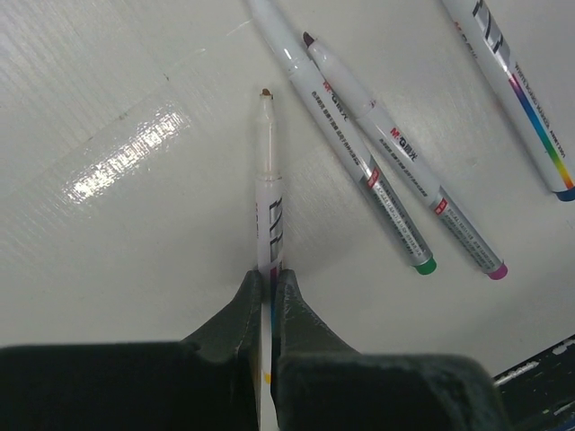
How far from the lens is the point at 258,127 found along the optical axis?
0.12 meters

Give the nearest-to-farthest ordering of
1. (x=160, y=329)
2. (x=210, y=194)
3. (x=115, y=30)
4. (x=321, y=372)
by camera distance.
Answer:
(x=321, y=372)
(x=115, y=30)
(x=210, y=194)
(x=160, y=329)

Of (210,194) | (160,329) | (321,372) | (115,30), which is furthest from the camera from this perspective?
(160,329)

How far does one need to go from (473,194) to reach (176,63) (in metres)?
0.12

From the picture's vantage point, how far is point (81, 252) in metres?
0.14

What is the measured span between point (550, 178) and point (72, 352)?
16.8 centimetres

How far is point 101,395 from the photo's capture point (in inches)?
1.22

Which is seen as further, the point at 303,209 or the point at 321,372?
the point at 303,209

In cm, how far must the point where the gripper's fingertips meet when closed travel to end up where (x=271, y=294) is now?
1.5

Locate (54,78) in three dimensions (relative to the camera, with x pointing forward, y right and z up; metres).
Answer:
(0.112, -0.077, 0.045)

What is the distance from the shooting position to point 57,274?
138 millimetres

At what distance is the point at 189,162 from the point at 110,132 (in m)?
0.03

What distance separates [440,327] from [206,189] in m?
0.13

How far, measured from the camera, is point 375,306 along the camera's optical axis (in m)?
0.16

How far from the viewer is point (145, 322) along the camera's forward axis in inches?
5.94

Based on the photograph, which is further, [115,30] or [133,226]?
[133,226]

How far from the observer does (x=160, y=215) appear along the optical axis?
133 mm

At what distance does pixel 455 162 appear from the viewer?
0.14m

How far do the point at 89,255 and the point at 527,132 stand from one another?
0.18m

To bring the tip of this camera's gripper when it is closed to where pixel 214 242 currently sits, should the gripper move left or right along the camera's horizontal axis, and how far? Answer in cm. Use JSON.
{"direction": "left", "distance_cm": 2.3}

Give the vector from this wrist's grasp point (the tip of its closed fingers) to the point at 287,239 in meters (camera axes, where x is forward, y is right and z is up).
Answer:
(-0.005, 0.006, 0.016)

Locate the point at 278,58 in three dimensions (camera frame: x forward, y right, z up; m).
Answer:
(0.116, -0.005, 0.053)

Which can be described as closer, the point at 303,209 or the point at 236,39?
the point at 236,39

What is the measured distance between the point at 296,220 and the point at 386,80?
0.06 metres

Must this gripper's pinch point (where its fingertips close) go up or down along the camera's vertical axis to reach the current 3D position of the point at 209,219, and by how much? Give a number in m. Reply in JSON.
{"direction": "up", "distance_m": 0.024}

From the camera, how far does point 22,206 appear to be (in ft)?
0.41

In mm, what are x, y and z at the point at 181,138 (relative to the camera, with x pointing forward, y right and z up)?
(123, -39, 28)
